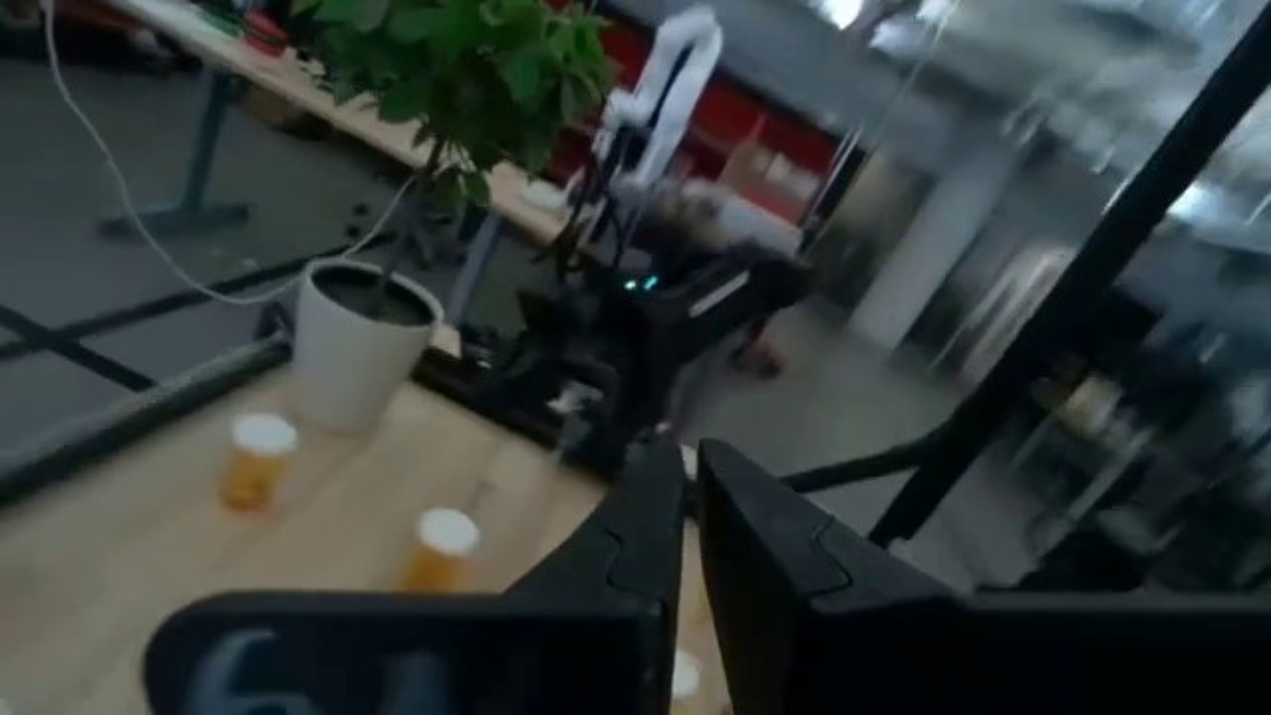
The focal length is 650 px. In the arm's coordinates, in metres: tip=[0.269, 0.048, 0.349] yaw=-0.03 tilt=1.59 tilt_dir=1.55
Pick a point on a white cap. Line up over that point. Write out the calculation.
White cap: pixel (447, 529)
Spot straight below the gripper: below the image
Error right in the image ≈ -0.046 m
Error up in the image ≈ 0.331 m
Image right, in the arm's axes = (cos(yaw), sin(yaw)) = (cos(-0.03), sin(-0.03)) = (1.000, -0.030)
Image up, in the arm's axes = (-sin(yaw), cos(yaw)) = (0.030, 1.000)
Move = error right × image right + error up × image up = -0.046 × (1.000, -0.030) + 0.331 × (0.030, 1.000) = (-0.036, 0.332) m
Target = tip + move = (0.269, 0.048) + (-0.036, 0.332) = (0.233, 0.380) m
Distance to move = √((-0.036)² + 0.332²) = 0.334 m
Lined up to begin with (within 0.02 m)? 0.334 ≥ 0.02, so no
